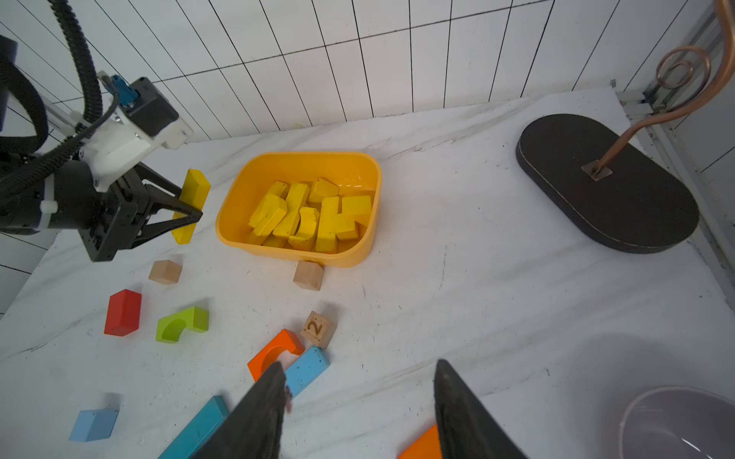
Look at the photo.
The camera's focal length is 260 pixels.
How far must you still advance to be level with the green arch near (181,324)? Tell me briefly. Something like 22 cm.
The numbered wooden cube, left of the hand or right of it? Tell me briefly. Left.
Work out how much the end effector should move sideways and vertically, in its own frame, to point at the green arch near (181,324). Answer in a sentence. Shift 26 cm left and 20 cm down.
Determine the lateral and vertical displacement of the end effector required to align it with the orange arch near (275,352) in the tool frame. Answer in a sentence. Go 11 cm left and 19 cm down.
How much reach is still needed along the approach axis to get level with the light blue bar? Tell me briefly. The light blue bar: 15 cm.
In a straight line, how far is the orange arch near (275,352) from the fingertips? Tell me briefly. Roughly 27 cm.
